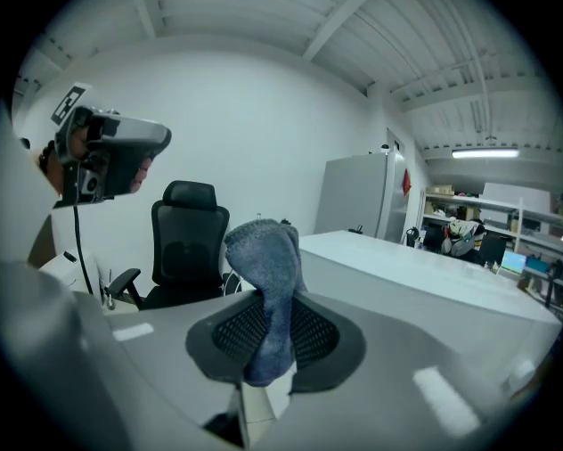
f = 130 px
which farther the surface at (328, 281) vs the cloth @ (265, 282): The surface at (328, 281)
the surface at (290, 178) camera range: 1.06 metres
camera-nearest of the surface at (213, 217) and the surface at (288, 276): The surface at (288, 276)
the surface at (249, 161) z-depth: 0.93 metres
